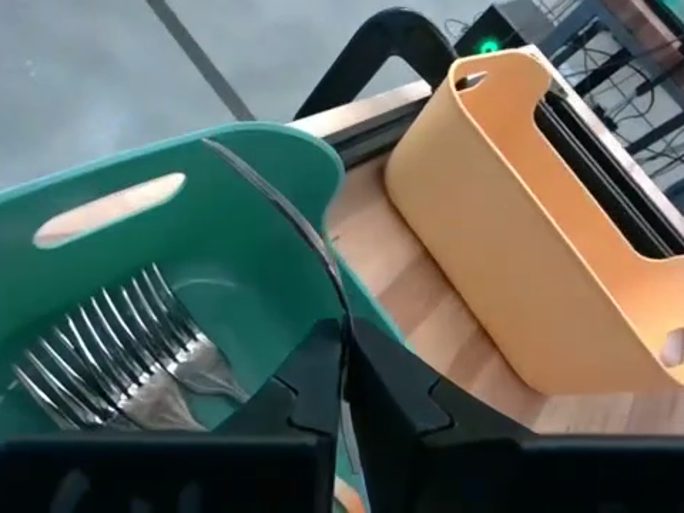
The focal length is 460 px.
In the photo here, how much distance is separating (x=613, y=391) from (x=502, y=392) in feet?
0.176

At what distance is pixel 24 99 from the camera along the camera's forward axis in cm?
76.5

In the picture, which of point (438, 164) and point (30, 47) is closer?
point (438, 164)

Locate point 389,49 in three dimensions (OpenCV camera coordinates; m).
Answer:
(0.033, -0.148, 0.334)

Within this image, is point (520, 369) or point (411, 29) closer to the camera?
point (520, 369)

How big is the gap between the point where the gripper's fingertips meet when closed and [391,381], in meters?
0.038

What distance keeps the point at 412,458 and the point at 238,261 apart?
131 millimetres

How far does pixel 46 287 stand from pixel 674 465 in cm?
13.7

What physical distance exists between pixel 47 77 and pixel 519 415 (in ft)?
3.089

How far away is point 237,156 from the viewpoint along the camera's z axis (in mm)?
130

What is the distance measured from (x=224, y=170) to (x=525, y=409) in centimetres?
21.1

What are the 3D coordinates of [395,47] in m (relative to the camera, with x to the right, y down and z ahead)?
(0.037, -0.148, 0.332)

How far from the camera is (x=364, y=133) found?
0.265m

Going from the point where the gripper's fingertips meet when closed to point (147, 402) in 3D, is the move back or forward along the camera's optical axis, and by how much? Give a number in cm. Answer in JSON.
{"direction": "forward", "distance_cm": 3.4}

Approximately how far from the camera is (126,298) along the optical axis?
152 millimetres

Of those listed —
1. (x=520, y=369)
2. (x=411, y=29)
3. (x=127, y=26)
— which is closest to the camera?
(x=520, y=369)

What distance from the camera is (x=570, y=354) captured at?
249 mm

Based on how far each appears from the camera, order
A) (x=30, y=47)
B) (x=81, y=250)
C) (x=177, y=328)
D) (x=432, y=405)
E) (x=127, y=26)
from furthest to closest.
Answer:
(x=127, y=26) > (x=30, y=47) > (x=177, y=328) > (x=81, y=250) > (x=432, y=405)

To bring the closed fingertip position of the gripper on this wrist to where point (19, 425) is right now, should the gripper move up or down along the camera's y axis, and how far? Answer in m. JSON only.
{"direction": "down", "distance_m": 0.029}

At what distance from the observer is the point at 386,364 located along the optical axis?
0.259 feet

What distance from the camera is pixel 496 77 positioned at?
307 mm

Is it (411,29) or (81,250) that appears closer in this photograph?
(81,250)

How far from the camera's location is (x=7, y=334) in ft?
0.399

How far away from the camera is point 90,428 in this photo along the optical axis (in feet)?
0.433

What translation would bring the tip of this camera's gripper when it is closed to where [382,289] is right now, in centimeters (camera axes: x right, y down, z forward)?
(1.9, -0.3, 12.7)

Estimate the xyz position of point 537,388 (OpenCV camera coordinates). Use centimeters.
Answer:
(11.0, 7.5, 27.0)

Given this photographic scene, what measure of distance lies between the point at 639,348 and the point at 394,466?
0.202m
